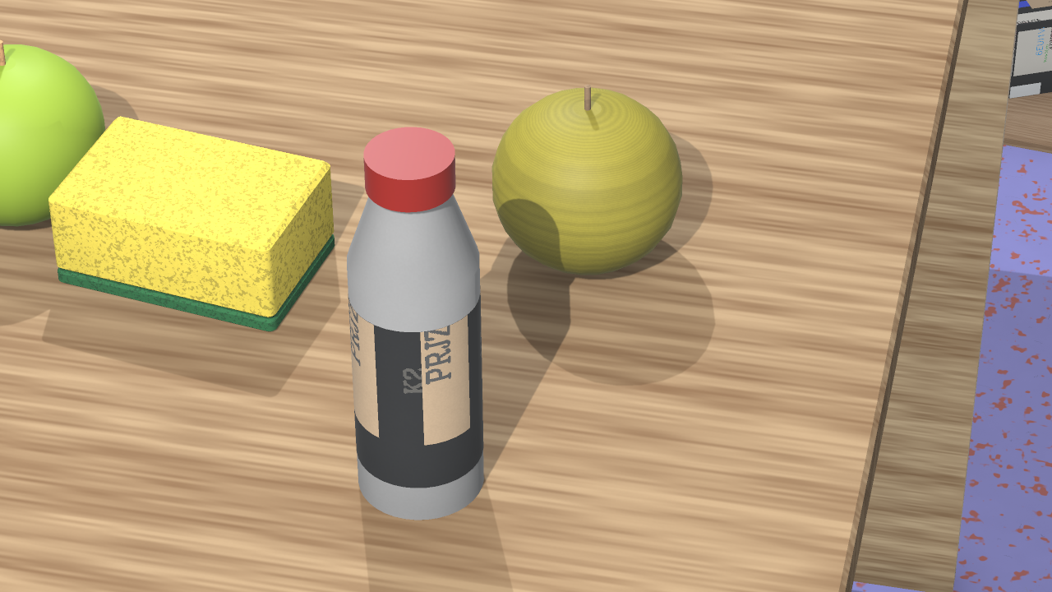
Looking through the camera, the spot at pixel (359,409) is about one hundred five centimetres away.
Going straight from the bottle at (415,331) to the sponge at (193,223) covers fifteen centimetres.
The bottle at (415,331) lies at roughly one hundred one centimetres from the camera.
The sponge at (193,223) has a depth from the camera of one hundred thirteen centimetres.
